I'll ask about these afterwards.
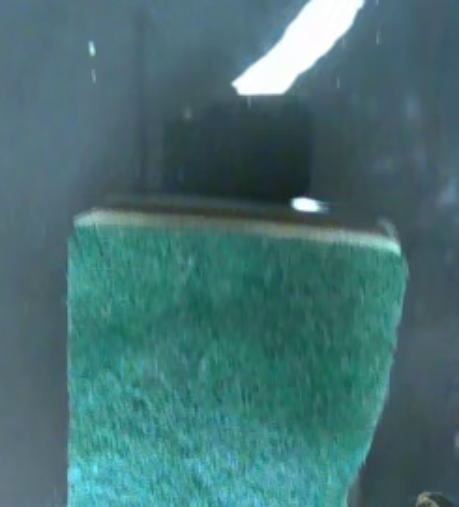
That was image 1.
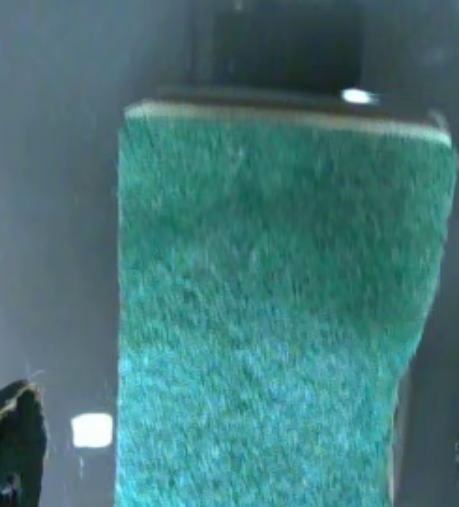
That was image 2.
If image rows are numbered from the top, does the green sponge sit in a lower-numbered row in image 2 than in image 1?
Yes

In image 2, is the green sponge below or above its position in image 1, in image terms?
Above

